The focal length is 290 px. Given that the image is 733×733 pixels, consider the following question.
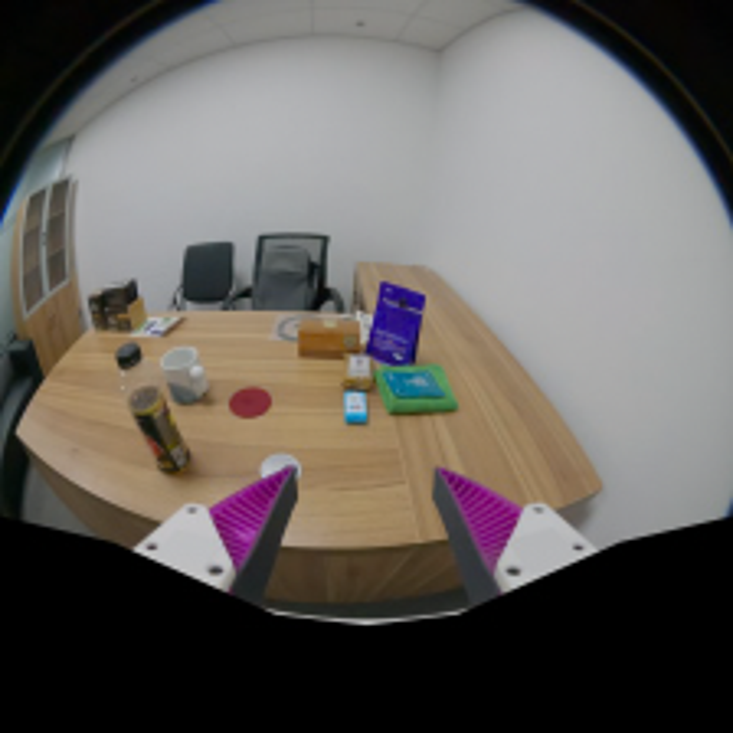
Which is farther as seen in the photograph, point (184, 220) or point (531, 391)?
point (184, 220)

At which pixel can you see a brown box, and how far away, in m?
(325, 335), 0.689 m

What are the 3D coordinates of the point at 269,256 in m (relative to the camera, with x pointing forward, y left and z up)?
(1.382, 0.522, 0.574)

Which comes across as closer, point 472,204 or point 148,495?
point 148,495

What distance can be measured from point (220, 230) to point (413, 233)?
4.351 ft

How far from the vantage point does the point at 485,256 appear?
1067mm

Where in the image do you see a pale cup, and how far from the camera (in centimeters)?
(188, 377), 49.2 centimeters

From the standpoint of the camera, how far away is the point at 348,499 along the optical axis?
409 mm

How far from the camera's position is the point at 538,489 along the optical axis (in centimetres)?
43.6

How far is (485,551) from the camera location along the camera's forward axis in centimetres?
7.3

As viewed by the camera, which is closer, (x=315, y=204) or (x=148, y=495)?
(x=148, y=495)

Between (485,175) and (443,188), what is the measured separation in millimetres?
488

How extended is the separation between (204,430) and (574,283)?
3.149ft

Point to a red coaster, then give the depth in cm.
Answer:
(250, 400), 55.9 cm

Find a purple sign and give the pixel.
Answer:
(397,328)

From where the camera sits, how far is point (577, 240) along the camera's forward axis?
563mm

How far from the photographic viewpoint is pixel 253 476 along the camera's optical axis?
41.6 centimetres

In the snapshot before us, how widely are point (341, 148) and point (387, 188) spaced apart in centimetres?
41.1

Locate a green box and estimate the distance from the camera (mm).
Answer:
(423,404), 583 mm

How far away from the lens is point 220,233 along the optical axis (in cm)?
159.7

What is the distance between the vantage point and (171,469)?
0.369 metres

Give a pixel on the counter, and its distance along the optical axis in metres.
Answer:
(197, 469), 0.400 metres

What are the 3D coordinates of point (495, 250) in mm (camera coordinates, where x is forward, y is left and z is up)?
(993, -507, 456)
